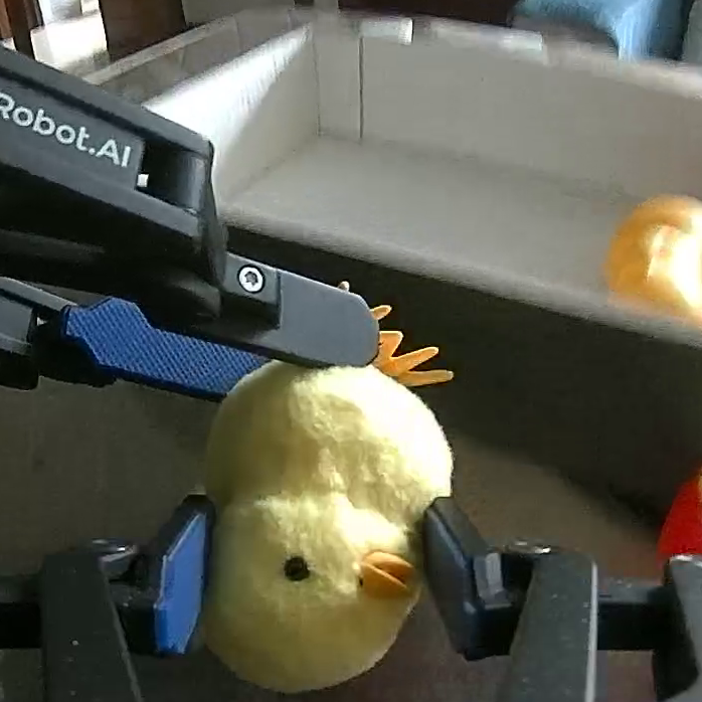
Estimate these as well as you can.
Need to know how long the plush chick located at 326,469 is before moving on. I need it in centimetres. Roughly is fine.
approximately 6 centimetres
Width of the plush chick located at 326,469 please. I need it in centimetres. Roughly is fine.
approximately 3 centimetres
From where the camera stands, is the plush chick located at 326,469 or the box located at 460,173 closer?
the plush chick
